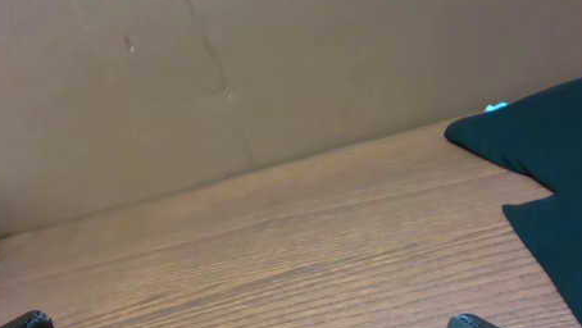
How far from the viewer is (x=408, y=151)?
560mm

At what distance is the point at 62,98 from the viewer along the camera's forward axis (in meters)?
0.59

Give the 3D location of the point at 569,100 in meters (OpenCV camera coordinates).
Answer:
(0.303, -0.069, 0.489)

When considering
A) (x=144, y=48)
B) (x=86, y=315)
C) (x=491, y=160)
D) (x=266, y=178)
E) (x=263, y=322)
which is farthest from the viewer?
(x=266, y=178)

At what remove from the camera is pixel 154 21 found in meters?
0.54

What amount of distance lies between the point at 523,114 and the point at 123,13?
0.51 metres

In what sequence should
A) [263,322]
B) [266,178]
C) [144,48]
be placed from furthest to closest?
[266,178]
[144,48]
[263,322]

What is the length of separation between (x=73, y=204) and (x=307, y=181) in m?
0.41

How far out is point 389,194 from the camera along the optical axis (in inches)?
19.05

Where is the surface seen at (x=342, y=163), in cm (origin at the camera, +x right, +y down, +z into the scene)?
(7.0, 0.0, 58.9)

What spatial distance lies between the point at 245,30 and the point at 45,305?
43.1cm

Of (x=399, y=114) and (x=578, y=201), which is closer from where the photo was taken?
(x=578, y=201)

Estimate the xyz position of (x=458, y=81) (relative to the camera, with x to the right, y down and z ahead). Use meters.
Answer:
(0.226, -0.112, 0.598)

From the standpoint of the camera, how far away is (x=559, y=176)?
405 mm

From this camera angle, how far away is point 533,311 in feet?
0.98

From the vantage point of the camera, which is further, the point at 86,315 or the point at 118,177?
the point at 118,177

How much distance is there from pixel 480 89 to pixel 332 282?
380mm

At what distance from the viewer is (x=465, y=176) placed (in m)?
0.47

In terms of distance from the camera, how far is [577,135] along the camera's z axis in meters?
0.43

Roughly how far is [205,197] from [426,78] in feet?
1.16

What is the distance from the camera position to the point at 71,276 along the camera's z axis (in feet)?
1.71

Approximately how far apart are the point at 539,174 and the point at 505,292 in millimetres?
156

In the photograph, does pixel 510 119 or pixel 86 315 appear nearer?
pixel 86 315
